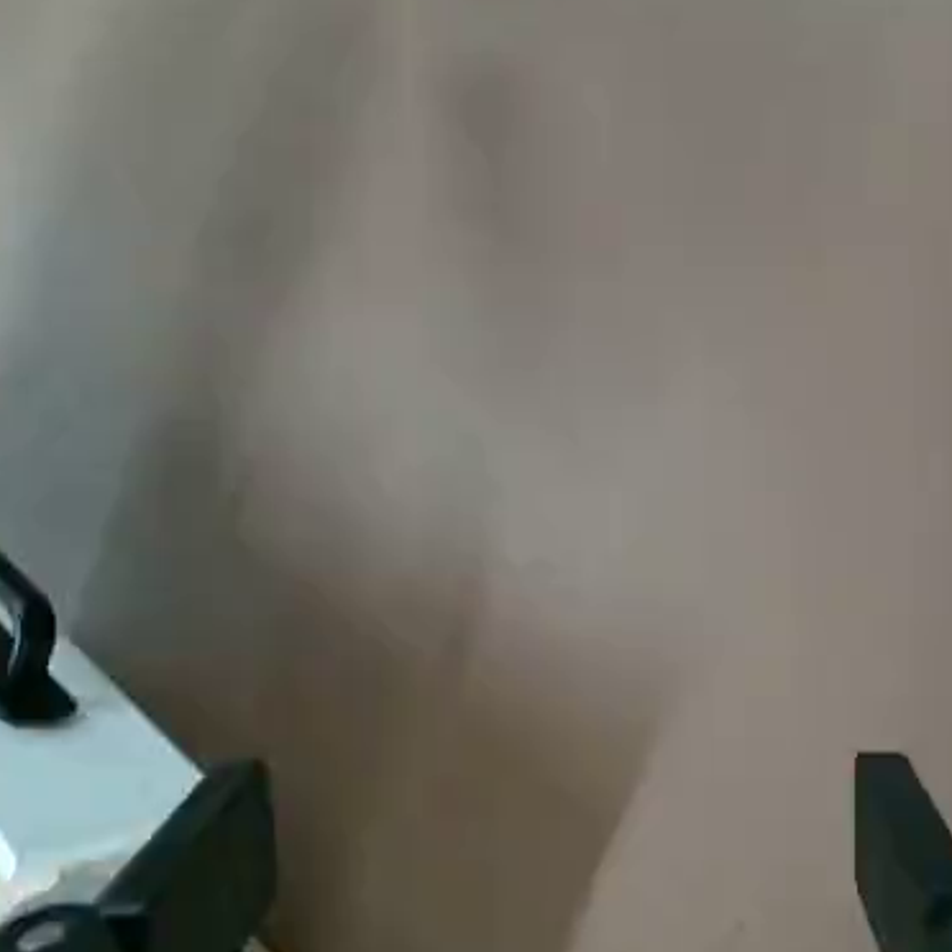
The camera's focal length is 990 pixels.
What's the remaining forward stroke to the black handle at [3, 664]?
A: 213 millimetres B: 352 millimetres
A: 213 millimetres
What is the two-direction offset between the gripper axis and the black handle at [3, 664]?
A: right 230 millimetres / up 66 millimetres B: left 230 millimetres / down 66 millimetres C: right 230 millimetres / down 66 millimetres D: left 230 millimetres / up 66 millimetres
B: left 230 millimetres / down 66 millimetres
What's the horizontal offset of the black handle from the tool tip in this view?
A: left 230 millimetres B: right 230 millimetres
A: left 230 millimetres
